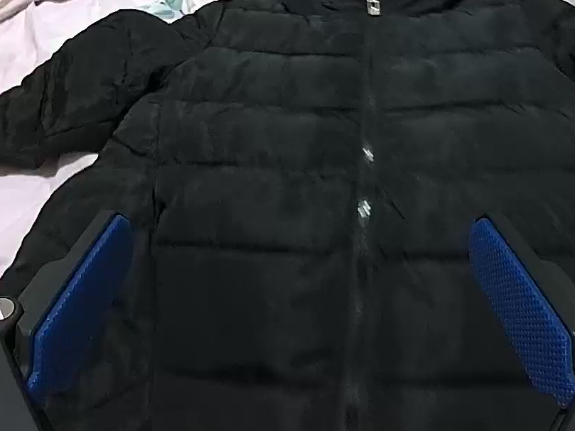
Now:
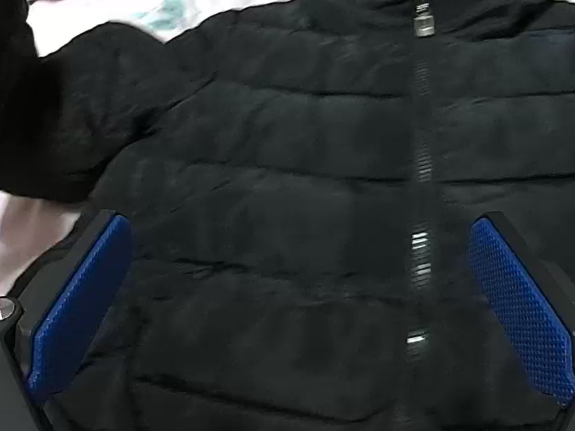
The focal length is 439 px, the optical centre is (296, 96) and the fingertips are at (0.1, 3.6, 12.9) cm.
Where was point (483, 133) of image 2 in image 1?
[417, 77]
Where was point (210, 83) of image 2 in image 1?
[207, 48]
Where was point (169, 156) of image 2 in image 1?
[178, 99]
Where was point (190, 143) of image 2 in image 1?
[194, 89]
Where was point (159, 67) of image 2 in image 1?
[165, 39]
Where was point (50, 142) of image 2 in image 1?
[76, 102]
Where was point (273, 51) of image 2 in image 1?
[255, 26]
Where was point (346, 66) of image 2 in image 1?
[311, 35]
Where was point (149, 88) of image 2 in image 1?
[159, 54]
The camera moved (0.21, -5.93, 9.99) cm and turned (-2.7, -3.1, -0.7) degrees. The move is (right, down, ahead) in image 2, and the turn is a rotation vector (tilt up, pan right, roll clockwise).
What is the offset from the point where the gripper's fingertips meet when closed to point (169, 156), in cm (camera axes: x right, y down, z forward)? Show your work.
Match in image 1: (178, 99)
Lens distortion: small
Without the rotation = (178, 99) rotated by (2.7, 3.1, 0.7) degrees = (203, 77)
Parallax in y = 77 - 156 = -79 px
Pixels from centre = 77 - 96 = -19 px
Depth = (focal length * move down - pixels from centre * move ahead) / parallax = (439 * (-5.93) - (-19) * 9.99) / (-79) = (-2603.27 - (-189.81)) / (-79) = -2413.46 / (-79) = 30.6 cm
Right of the camera ~ -9.2 cm
Down from the camera ~ 4.3 cm
From the fingertips = (right, down, depth) - fingertips = (-9.2, 4.3, 30.6) - (0.1, 3.6, 12.9) = (-9.3, 0.7, 17.7) cm
Would closing now pinch that exact spot? no
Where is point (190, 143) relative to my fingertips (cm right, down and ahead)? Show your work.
Match in image 1: (194, 89)
Lens distortion: small
Without the rotation = (194, 89) rotated by (2.7, 3.1, 0.7) degrees = (219, 67)
Parallax in y = 67 - 143 = -76 px
Pixels from centre = 67 - 96 = -29 px
Depth = (focal length * move down - pixels from centre * move ahead) / parallax = (439 * (-5.93) - (-29) * 9.99) / (-76) = (-2603.27 - (-289.71)) / (-76) = -2313.56 / (-76) = 30.4 cm
Right of the camera ~ -7.5 cm
Down from the camera ~ 3.3 cm
From the fingertips = (right, down, depth) - fingertips = (-7.5, 3.3, 30.4) - (0.1, 3.6, 12.9) = (-7.6, -0.3, 17.5) cm
Would closing now pinch that exact spot? no
